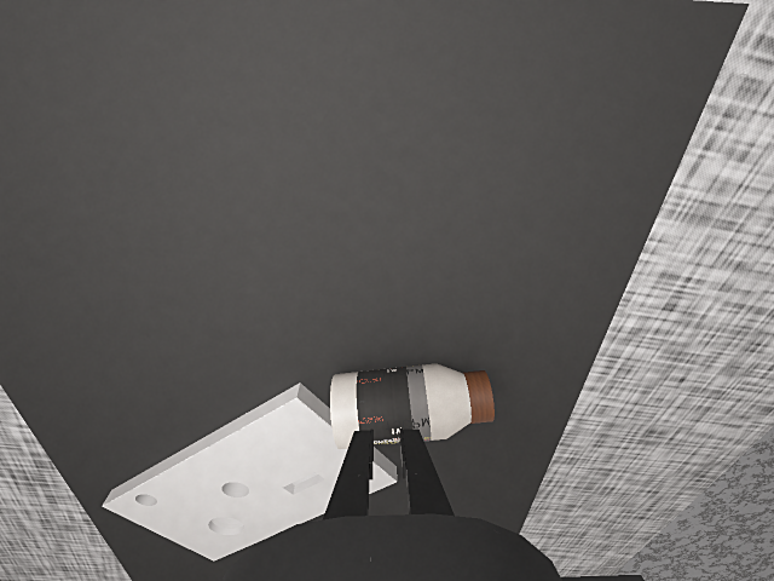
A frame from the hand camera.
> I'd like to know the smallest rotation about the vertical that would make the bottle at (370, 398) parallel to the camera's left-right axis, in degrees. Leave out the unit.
7
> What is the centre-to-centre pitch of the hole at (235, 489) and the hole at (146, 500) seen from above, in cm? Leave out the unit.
7
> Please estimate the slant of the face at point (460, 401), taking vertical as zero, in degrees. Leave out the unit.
41
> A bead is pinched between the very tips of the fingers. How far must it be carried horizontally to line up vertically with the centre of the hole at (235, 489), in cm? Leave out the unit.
19
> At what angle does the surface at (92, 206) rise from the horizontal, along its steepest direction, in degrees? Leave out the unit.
0
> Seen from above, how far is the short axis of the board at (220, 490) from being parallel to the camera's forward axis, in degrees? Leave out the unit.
35
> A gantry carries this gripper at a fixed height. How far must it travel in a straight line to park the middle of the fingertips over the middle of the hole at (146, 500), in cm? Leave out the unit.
25
